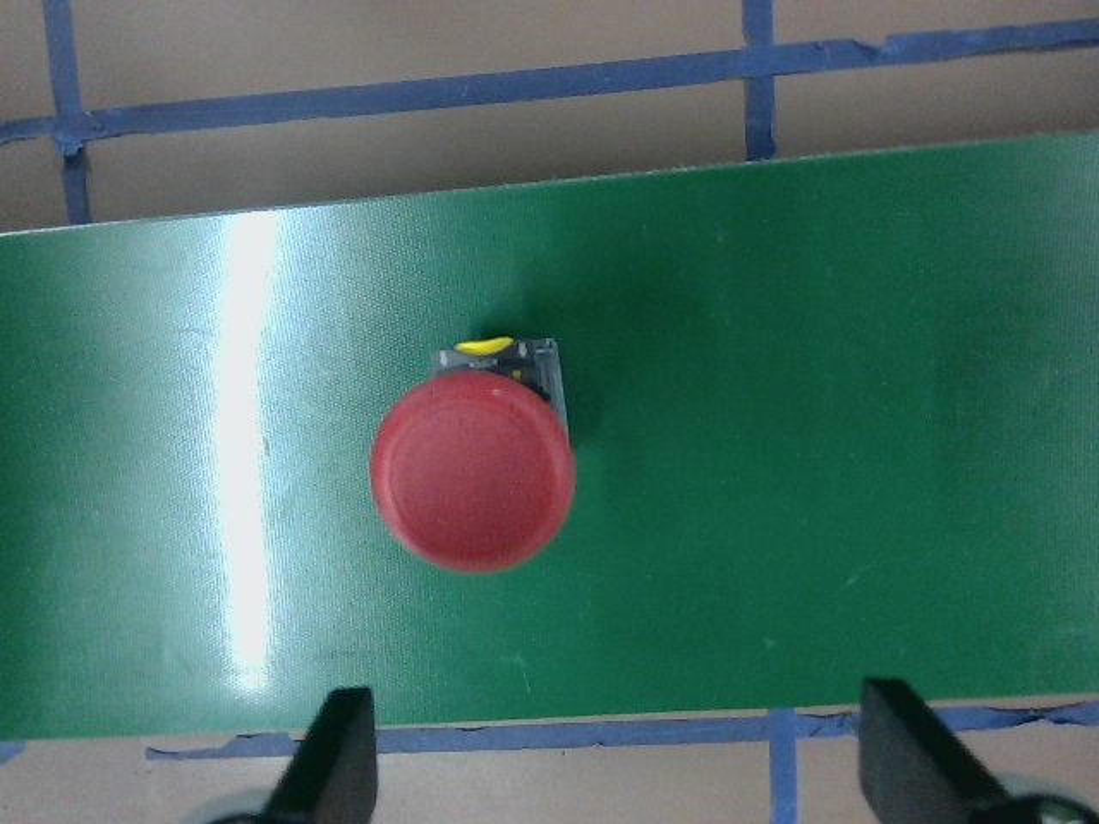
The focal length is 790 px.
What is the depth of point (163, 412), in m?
0.227
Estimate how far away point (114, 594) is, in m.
0.234
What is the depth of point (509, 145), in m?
0.276
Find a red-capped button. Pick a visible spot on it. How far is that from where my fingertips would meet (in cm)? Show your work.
Where the fingertips would meet: at (613, 705), depth ~ 16.0 cm
Red-capped button: at (471, 462), depth ~ 17.4 cm
Forward = object depth - fingertip depth = 17.4 - 16.0 = 1.4 cm
Right of the fingertips ~ -3.0 cm
Down from the fingertips ~ -4.8 cm
Straight-line distance = sqrt(forward**2 + right**2 + down**2) = sqrt(1.4**2 + (-3.0)**2 + (-4.8)**2) = 5.8 cm
